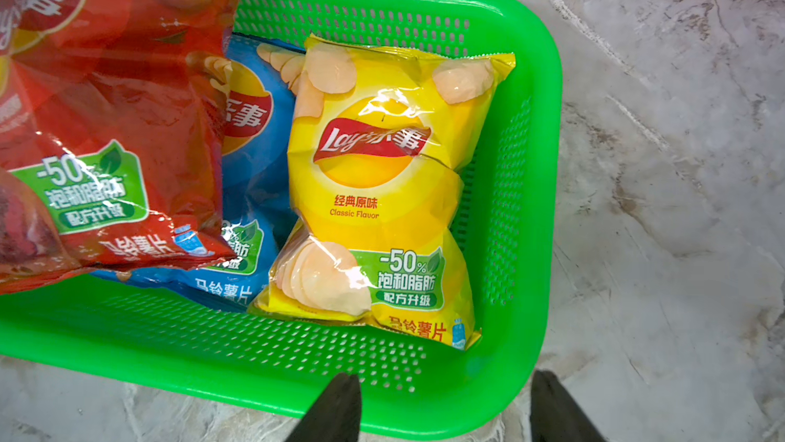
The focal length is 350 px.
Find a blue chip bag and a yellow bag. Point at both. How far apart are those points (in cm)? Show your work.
Blue chip bag: pixel (258, 218), depth ≈ 25.4 cm
Yellow bag: pixel (391, 108), depth ≈ 24.4 cm
Offset in the image plane ≈ 12.0 cm
Depth offset = 25.4 - 24.4 = 1.0 cm
Distance = √(offset in the image plane² + depth offset²) = √(12.0² + 1.0²) = 12.0 cm
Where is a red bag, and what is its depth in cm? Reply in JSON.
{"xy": [87, 180], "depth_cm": 16.1}
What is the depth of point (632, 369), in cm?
26.8
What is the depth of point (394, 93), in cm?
24.6
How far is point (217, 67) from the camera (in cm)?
20.5
